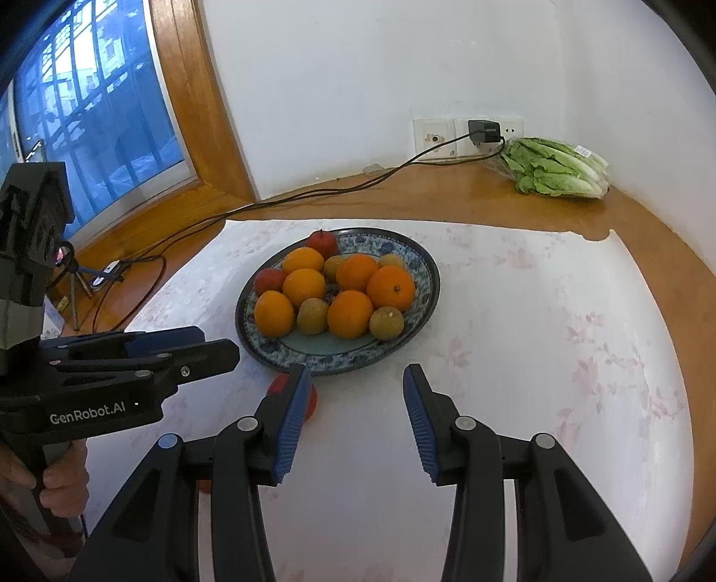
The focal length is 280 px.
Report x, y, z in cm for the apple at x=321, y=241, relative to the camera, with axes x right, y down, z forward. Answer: (-3.4, -5.7, 25.6)
